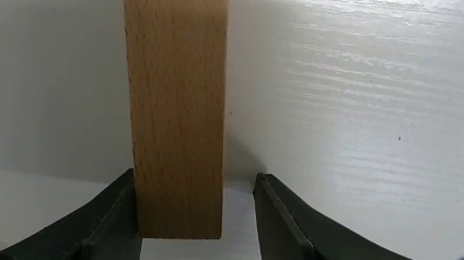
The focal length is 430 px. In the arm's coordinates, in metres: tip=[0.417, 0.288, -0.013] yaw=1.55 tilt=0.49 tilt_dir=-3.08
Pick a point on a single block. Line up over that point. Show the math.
Single block: pixel (175, 94)
Going straight down, the gripper lands at: (196, 183)
Offset right in the image ≈ -0.004 m
Offset up in the image ≈ 0.040 m
Image right, in the arm's axes = (cos(yaw), sin(yaw)) = (cos(1.55), sin(1.55)) = (0.021, 1.000)
Image up, in the arm's axes = (-sin(yaw), cos(yaw)) = (-1.000, 0.021)
Move = offset right * image right + offset up * image up = -0.004 * (0.021, 1.000) + 0.040 * (-1.000, 0.021) = (-0.040, -0.003) m
New position = tip + move = (0.417, 0.288) + (-0.040, -0.003) = (0.377, 0.285) m
Distance to move = sqrt((-0.040)^2 + (-0.003)^2) = 0.040 m
Lined up before moving (within 0.02 m)? 0.040 >= 0.02, so no
